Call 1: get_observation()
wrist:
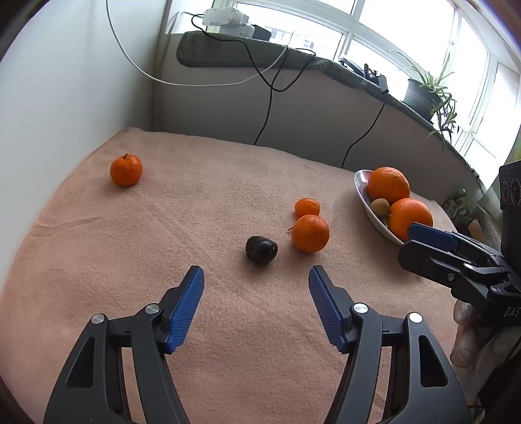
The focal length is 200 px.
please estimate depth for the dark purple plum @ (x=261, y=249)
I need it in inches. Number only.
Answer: 6
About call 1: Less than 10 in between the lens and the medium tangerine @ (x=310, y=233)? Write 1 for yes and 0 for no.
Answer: 1
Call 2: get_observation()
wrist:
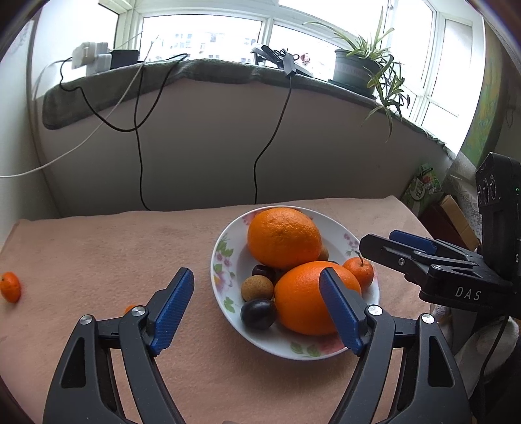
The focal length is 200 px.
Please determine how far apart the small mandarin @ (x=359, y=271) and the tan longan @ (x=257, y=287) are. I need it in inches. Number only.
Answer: 4
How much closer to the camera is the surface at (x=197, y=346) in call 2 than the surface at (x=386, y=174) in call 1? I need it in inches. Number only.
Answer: 4
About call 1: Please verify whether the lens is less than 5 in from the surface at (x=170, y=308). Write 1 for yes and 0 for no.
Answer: 1
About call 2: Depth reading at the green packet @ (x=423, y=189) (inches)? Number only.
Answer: 23
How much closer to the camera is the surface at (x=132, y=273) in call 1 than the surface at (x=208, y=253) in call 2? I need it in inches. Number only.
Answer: 3
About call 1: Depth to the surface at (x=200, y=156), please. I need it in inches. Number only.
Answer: 10
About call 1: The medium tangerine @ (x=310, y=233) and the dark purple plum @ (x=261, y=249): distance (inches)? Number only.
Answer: 2
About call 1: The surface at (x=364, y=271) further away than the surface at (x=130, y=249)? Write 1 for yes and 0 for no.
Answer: 1
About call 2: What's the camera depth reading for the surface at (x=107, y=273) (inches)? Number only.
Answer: 7
